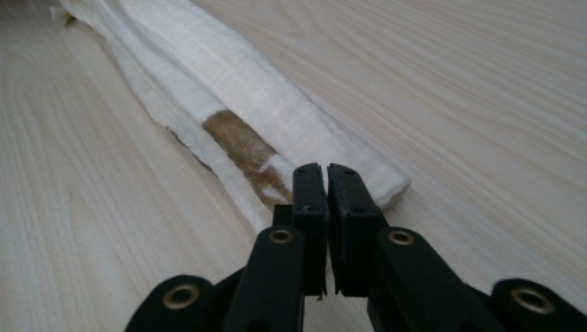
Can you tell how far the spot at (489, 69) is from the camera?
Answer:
Looks like 18.2cm.
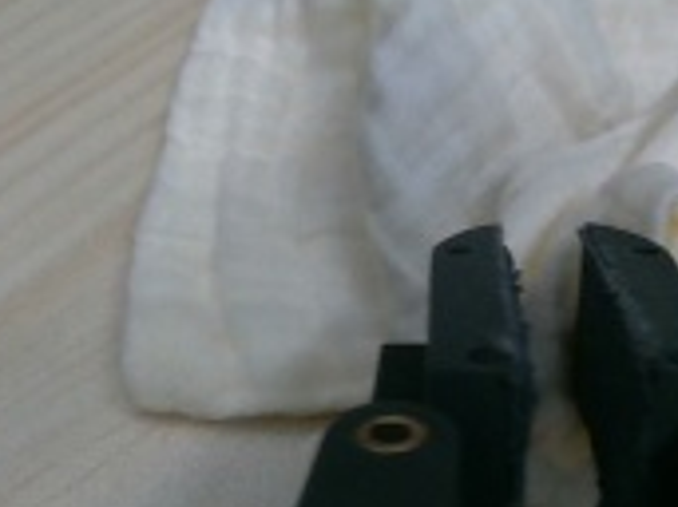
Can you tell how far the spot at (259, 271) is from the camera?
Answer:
Looks like 13.9cm.
